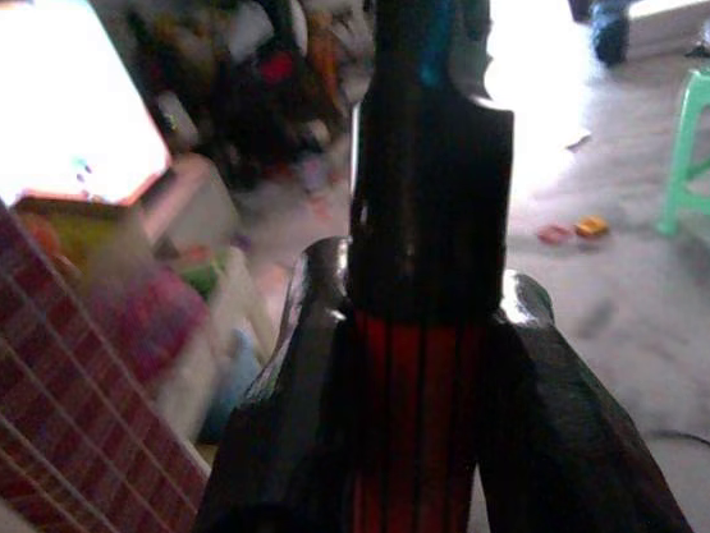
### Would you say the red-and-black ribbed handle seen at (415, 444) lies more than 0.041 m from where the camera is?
yes

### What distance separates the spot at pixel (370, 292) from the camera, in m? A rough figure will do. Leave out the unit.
0.07

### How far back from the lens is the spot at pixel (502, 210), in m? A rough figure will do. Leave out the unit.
0.07

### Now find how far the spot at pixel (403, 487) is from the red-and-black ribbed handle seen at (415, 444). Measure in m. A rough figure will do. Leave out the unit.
0.01

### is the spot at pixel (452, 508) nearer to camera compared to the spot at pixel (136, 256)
yes

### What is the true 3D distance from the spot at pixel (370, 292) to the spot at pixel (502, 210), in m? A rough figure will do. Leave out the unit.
0.02

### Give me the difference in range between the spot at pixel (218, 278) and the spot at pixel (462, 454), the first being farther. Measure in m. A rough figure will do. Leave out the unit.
0.97

